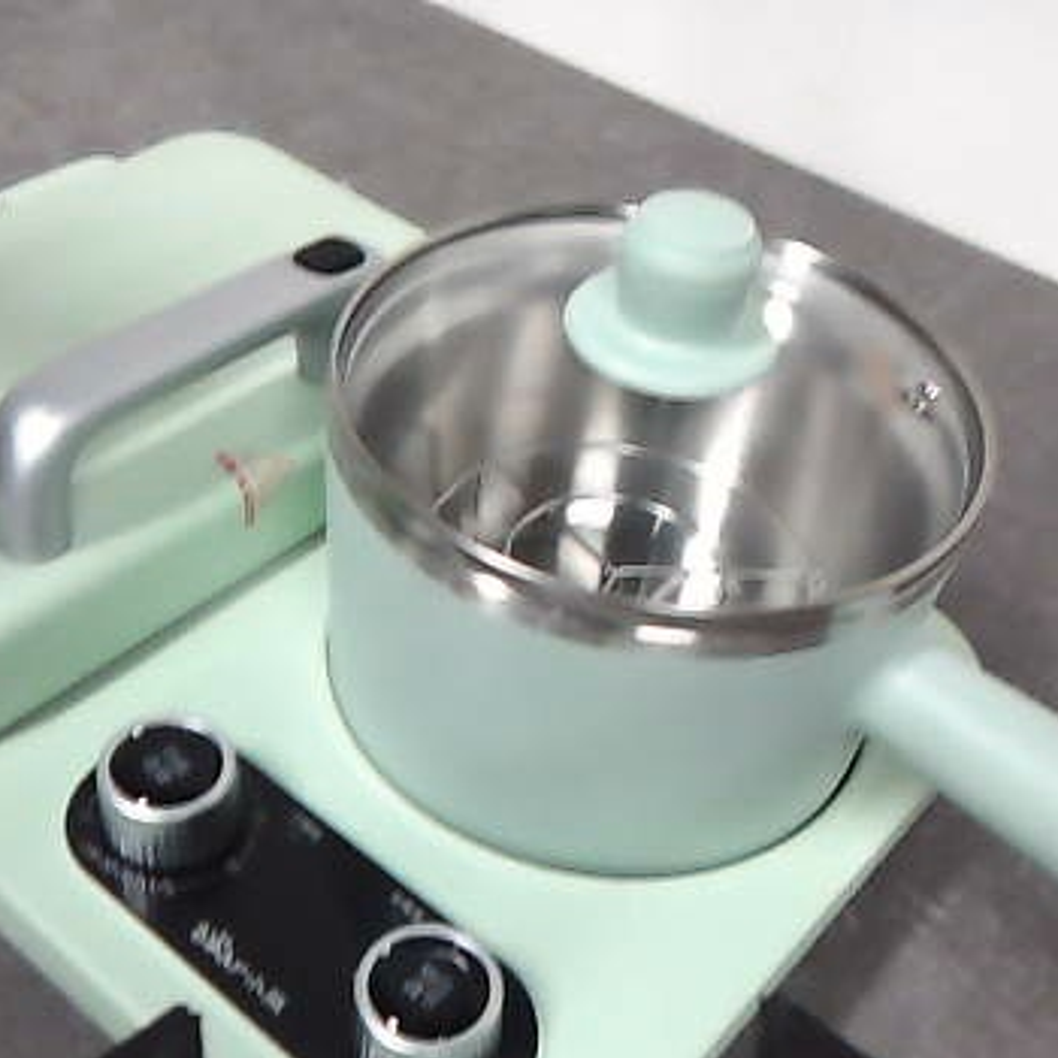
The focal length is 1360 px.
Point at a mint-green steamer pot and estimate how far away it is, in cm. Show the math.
Location: (657, 476)
Opposite edges: (755, 850), (832, 263)
Apparent size = sqrt((832 - 755)**2 + (850 - 263)**2) = 592 px
Real size ~ 15.3 cm
Distance from the camera = focal length * real size / apparent size = 1360 * 15.3 / 592 = 35.1 cm
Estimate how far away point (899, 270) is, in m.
0.663
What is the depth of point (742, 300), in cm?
30.1
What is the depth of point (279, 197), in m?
0.484
